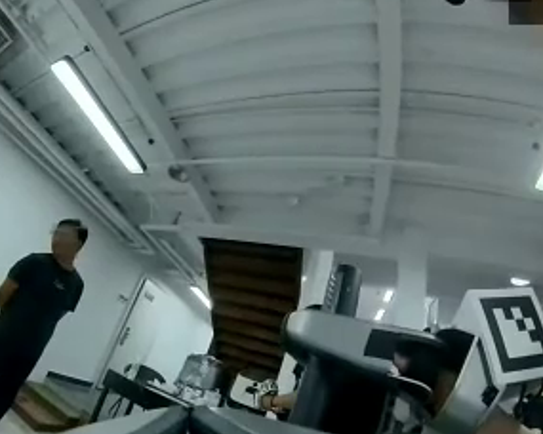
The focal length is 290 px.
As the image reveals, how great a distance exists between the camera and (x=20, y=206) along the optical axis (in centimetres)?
234.7

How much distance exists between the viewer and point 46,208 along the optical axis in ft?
8.806

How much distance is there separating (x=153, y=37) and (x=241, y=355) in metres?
4.084

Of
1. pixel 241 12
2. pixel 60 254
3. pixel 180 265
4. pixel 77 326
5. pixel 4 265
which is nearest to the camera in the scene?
pixel 60 254

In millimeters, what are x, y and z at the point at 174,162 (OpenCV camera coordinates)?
(-816, -491, 2405)

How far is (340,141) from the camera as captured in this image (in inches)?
89.86

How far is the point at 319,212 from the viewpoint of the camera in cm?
303.6

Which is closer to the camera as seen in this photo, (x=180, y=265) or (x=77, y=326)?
(x=77, y=326)

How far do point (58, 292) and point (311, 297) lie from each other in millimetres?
2264

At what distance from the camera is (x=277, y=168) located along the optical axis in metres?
2.671

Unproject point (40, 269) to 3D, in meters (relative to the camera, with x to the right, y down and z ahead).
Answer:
(-1.292, 0.266, 1.268)

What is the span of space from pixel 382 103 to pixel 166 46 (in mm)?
1447

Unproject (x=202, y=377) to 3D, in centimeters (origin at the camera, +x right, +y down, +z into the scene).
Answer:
(-81.7, 211.5, 333.3)

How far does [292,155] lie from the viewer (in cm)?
249.0

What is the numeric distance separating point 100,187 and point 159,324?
2807mm

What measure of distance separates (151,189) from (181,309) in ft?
9.208

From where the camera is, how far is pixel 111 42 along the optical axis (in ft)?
5.528

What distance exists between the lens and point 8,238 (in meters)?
2.203

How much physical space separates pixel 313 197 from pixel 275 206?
45.2 centimetres

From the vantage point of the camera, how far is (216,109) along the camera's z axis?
2.240 metres

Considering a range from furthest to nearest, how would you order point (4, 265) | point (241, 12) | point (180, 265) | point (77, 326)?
point (180, 265) → point (77, 326) → point (4, 265) → point (241, 12)

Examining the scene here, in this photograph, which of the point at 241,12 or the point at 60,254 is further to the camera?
the point at 241,12

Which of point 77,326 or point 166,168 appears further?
point 77,326
